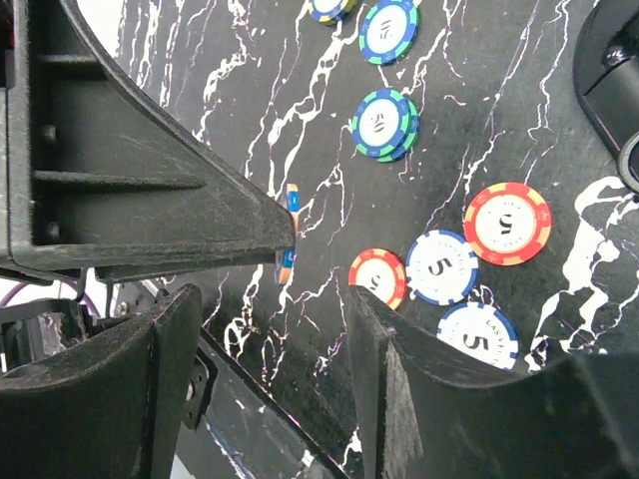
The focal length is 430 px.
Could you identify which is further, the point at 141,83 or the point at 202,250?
the point at 141,83

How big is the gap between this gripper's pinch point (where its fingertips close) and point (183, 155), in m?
0.06

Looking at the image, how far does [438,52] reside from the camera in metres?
0.24

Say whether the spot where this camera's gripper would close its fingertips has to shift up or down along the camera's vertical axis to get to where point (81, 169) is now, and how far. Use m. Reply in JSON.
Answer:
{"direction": "up", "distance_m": 0.040}

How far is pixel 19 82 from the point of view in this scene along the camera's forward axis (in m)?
0.11

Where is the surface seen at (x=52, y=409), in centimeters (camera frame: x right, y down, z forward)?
(-3.4, 2.2, 5.3)

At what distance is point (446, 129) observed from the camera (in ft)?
0.78

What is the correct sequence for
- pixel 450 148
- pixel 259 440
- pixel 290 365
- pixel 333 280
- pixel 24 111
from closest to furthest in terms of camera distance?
1. pixel 24 111
2. pixel 450 148
3. pixel 333 280
4. pixel 290 365
5. pixel 259 440

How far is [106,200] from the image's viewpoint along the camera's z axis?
128 millimetres

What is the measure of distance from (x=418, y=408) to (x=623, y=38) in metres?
0.17

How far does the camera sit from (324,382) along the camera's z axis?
288 millimetres

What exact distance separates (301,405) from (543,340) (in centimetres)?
16.7

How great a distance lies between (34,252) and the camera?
10.7 centimetres

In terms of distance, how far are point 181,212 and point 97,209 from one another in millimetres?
25

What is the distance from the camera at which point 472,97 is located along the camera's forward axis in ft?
0.75

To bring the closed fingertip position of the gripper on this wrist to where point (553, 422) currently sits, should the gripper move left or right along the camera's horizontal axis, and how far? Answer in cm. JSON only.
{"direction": "right", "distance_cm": 3.8}

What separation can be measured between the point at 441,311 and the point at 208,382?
23.0cm

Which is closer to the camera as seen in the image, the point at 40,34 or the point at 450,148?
the point at 40,34

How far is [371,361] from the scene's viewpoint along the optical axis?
98 millimetres

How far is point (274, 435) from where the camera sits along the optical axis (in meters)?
0.32

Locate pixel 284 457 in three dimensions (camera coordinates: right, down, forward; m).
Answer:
(-0.026, 0.161, 0.315)

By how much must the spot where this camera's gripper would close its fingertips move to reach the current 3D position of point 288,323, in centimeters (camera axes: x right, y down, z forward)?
(-0.6, 4.2, 16.4)

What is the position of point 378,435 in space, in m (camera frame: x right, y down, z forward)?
(0.012, 0.041, 0.092)

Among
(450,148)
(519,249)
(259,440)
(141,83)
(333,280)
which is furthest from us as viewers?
(141,83)

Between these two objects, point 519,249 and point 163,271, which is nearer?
point 163,271

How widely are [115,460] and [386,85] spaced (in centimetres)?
24.3

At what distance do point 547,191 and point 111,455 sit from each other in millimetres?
201
